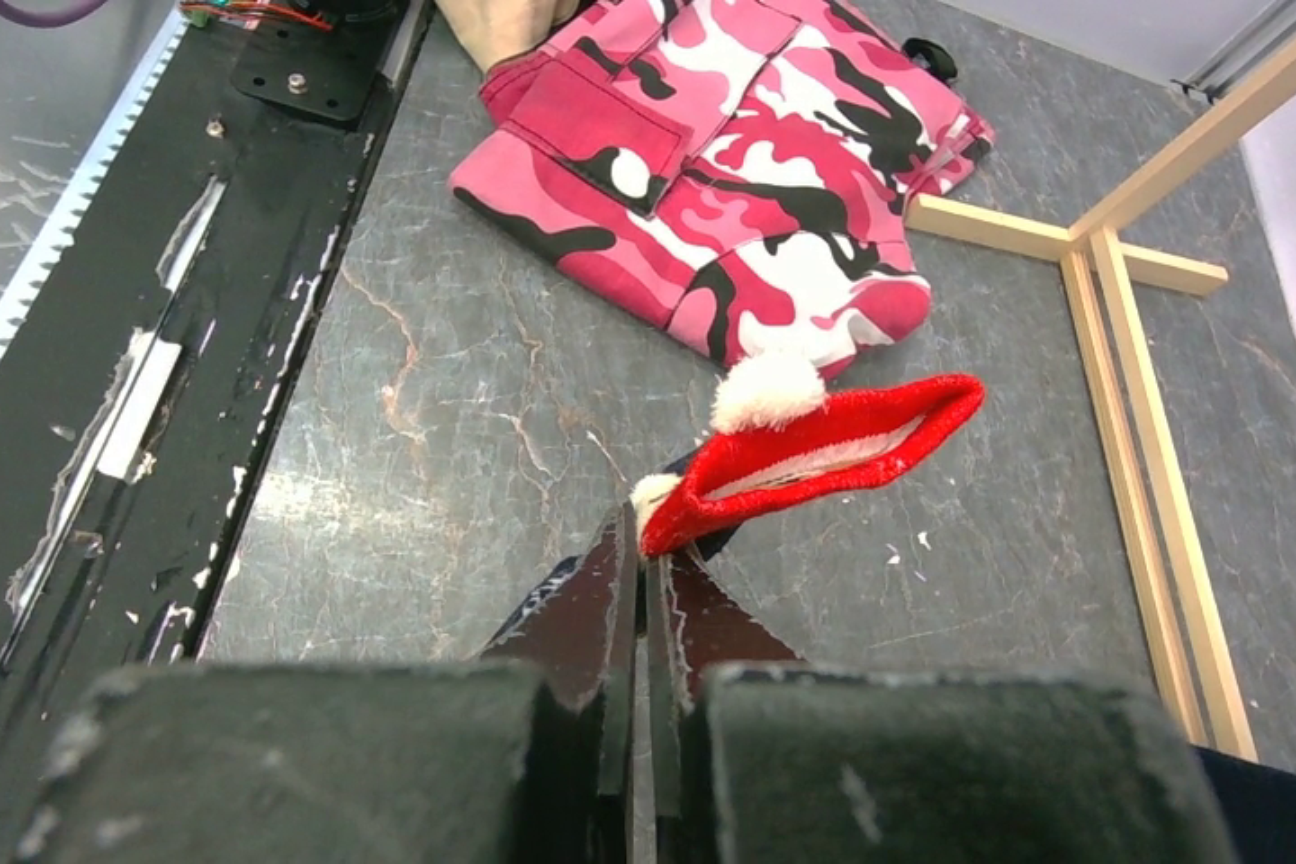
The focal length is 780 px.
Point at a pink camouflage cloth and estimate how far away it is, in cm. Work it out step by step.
Location: (711, 148)
Opposite edges: (542, 46), (912, 258)
Size in pixels = √((912 - 542)² + (258 - 46)²) = 426 px
True size ≈ 26.3 cm
Depth = focal length × true size / size in pixels = 780 × 26.3 / 426 = 48.2 cm
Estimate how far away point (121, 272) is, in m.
0.377
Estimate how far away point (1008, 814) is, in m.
0.030
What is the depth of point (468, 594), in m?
0.366
